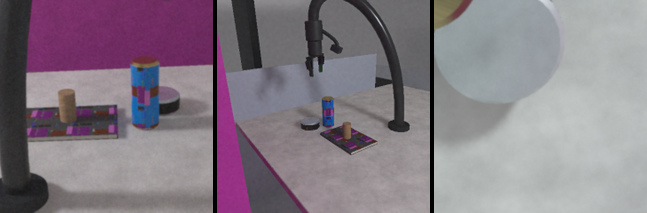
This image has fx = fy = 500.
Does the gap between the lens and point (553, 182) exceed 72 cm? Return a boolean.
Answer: False
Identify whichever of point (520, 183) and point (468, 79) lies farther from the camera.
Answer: Point (520, 183).
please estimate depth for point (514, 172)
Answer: 40.3 cm.
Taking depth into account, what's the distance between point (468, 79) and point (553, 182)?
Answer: 13.5 cm.
